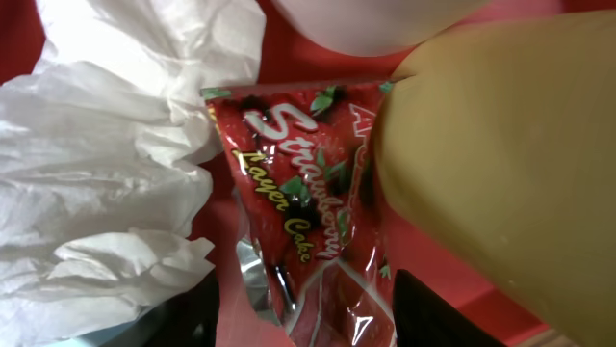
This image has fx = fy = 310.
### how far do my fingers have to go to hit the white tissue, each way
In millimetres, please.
47 mm to the left, 48 mm up and 1 mm back

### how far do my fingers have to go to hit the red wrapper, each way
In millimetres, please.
3 mm to the left, 48 mm up and 4 mm forward

